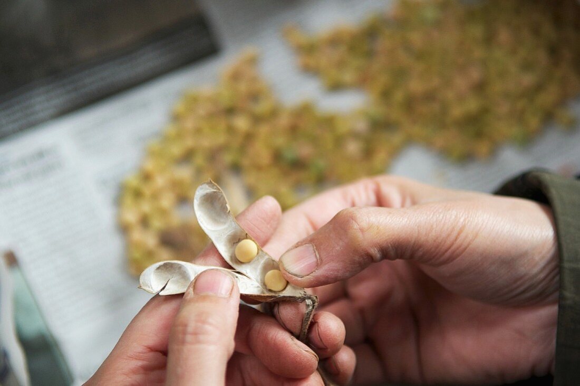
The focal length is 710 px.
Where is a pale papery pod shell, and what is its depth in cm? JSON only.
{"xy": [185, 275], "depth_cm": 24.6}
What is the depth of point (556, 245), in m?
0.272
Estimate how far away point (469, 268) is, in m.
0.268
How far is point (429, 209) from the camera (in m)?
0.259
